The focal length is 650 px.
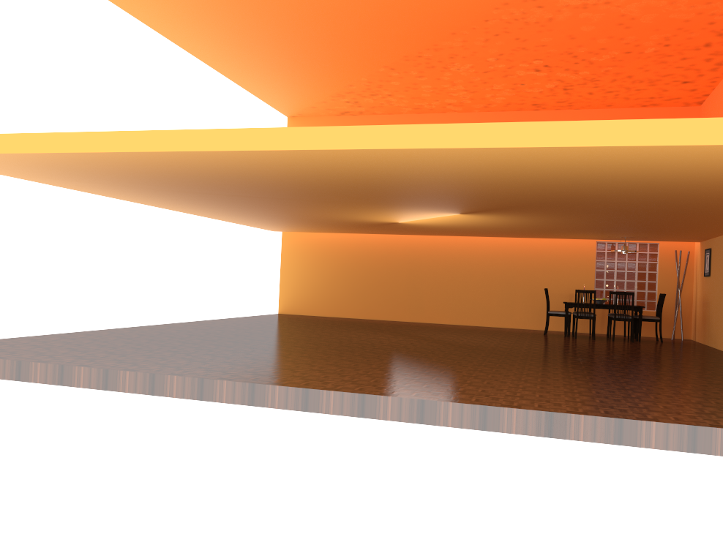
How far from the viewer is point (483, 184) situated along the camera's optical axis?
592 cm

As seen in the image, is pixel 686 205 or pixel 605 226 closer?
pixel 686 205

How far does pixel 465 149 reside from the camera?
14.5ft

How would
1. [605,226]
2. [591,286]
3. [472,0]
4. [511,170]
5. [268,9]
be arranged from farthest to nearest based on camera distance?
[591,286] → [605,226] → [268,9] → [472,0] → [511,170]

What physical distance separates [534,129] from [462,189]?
79.2 inches

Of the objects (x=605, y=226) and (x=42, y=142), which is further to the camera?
(x=605, y=226)

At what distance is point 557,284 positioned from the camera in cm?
1222

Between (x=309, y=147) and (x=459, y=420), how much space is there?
2.18 m

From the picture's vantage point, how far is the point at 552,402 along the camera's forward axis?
178 inches

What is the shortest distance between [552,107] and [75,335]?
9118 millimetres

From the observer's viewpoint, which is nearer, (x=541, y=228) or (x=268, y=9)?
(x=268, y=9)

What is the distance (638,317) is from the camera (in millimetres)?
10627

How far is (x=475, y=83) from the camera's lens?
1094cm

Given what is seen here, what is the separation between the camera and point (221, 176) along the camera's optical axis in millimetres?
6174

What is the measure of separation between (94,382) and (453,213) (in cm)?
492

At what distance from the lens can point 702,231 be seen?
365 inches

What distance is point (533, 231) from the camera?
10.6 m

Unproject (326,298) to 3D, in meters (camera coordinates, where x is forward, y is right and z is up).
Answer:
(13.50, -0.72, -0.56)

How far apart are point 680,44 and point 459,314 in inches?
238

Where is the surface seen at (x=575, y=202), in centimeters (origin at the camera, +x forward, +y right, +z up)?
(681, 225, 72)

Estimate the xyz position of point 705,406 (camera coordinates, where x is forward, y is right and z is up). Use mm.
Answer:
(4641, 2472, -972)

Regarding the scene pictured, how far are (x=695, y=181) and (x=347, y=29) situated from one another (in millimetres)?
5299

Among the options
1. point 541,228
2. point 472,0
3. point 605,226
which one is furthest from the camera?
point 541,228
